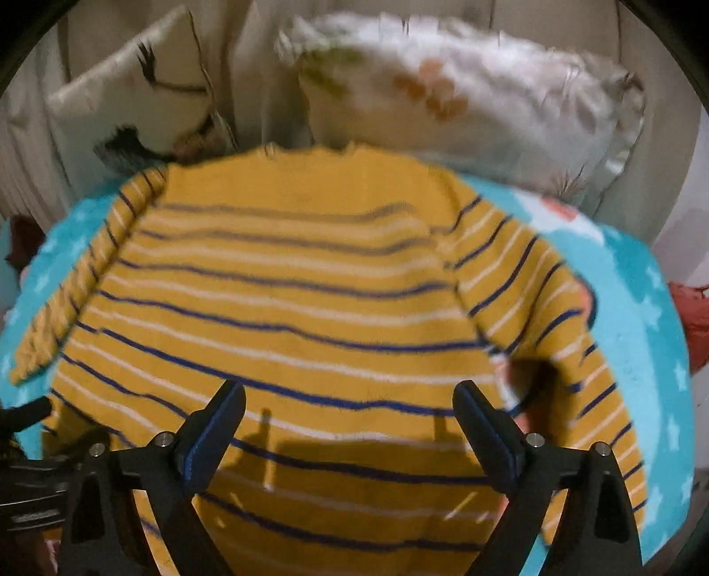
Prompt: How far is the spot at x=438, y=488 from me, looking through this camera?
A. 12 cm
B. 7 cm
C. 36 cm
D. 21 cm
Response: A.

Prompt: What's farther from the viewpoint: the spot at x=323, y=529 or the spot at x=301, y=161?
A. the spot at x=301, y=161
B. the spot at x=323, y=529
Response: A.

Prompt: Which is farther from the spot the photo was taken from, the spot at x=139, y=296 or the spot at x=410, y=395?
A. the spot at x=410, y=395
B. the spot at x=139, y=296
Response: B.

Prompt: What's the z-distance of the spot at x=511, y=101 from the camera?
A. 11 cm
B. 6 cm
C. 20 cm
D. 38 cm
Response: C.

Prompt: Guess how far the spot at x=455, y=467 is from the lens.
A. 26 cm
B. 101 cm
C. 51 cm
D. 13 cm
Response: D.

